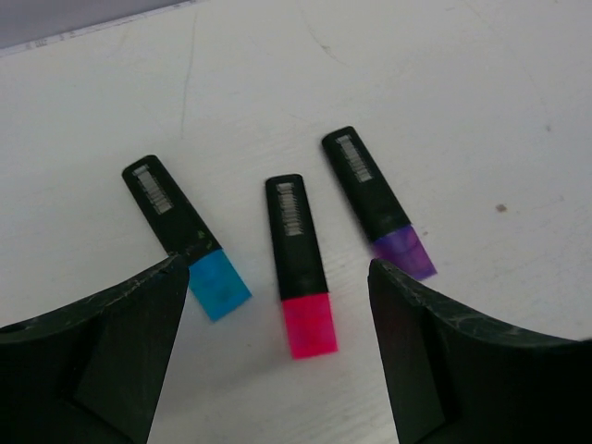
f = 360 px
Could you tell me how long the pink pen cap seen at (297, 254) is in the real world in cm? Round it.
10 cm
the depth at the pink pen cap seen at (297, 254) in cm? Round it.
20 cm
